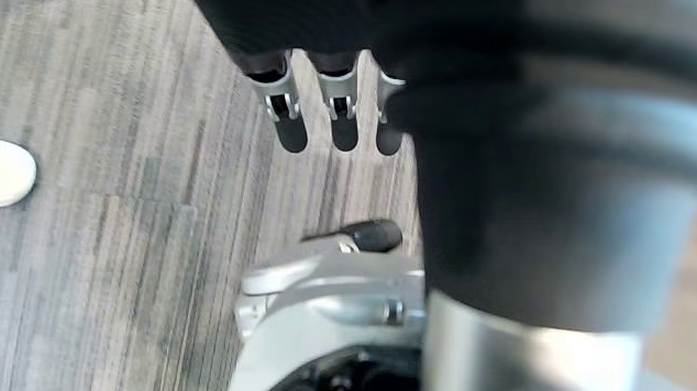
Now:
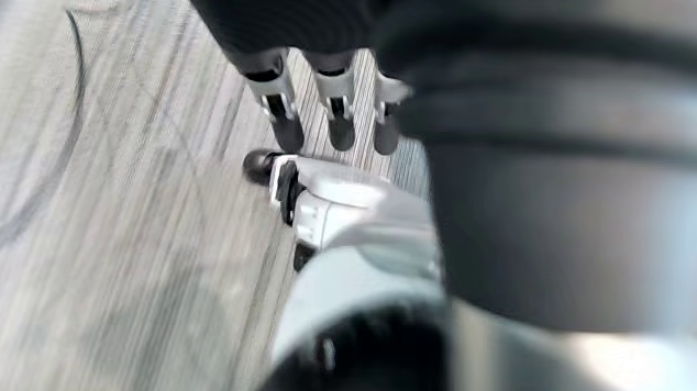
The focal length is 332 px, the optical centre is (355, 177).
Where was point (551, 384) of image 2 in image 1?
moved
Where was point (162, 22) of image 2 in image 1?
out of view
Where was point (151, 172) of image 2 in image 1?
hidden
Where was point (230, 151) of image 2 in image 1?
hidden
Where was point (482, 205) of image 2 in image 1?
moved
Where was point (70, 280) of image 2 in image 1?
[205, 171]
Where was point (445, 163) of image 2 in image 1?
on the gripper
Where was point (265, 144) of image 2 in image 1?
hidden
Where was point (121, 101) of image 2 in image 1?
hidden
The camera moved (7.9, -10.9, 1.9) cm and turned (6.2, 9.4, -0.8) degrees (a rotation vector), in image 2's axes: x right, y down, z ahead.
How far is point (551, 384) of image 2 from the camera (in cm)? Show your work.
Same point in image 1: it moved, so can't triangulate
Depth by eye ≈ 6.6 cm
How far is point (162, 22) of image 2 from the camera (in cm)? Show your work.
Same point in image 1: out of view, so can't triangulate
Depth by eye ≈ 57.3 cm
